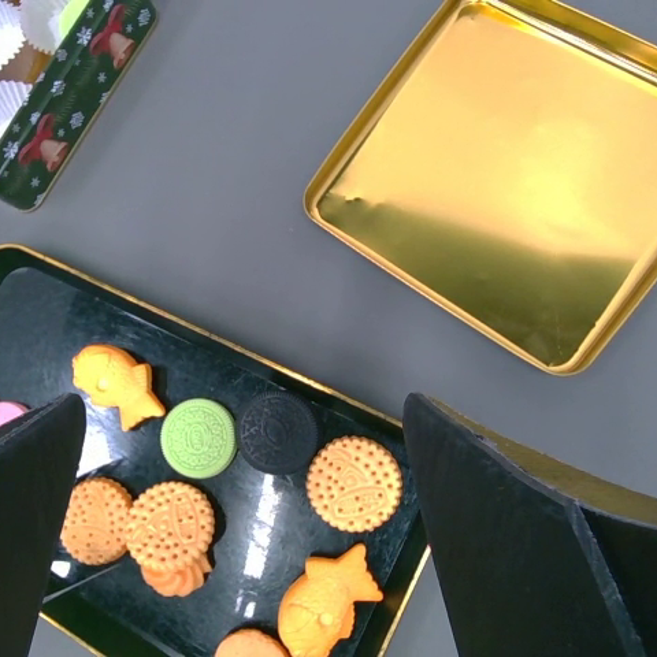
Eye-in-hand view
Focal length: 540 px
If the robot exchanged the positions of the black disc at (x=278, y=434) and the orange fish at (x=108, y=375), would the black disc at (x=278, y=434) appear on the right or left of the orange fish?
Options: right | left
left
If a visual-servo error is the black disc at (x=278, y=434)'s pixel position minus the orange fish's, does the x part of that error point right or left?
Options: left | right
right
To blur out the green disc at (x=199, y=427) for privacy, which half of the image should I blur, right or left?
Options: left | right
left
